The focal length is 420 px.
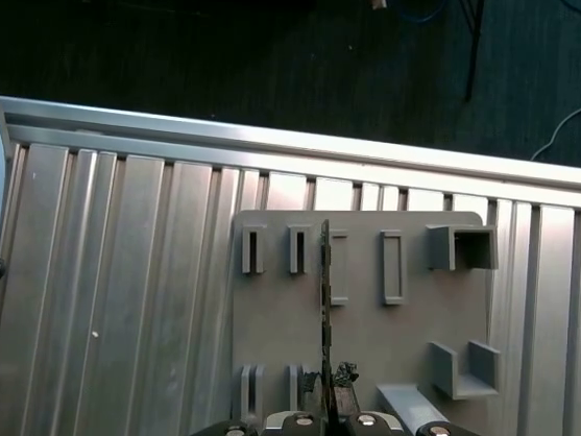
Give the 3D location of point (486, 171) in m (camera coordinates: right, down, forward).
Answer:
(0.170, -0.040, 0.353)

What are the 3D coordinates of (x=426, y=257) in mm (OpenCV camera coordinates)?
(112, 32, 339)

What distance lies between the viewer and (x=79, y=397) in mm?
326

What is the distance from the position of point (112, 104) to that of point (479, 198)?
108.4cm

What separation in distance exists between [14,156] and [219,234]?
17.8 cm

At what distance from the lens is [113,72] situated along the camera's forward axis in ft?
3.826

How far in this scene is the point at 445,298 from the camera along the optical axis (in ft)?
1.107

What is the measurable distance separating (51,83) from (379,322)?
120.0 cm

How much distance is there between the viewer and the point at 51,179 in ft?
1.108

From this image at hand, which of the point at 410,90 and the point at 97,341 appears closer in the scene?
the point at 97,341

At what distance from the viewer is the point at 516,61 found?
1.219 metres

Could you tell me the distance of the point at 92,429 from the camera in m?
0.325

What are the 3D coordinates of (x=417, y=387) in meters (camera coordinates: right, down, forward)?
(0.103, 0.137, 0.330)

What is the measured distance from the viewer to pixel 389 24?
1.207 meters

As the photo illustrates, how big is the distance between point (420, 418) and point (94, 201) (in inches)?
11.61

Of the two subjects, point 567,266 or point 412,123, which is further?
point 412,123

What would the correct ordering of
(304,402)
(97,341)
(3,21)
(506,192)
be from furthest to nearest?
(3,21) → (506,192) → (97,341) → (304,402)

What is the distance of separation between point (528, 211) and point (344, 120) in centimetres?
86.3

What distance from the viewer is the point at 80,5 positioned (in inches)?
46.42

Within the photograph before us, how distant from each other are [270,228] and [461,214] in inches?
6.36

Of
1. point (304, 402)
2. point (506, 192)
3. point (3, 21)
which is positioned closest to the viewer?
point (304, 402)

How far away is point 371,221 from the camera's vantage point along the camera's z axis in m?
0.340

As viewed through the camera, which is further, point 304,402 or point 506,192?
point 506,192
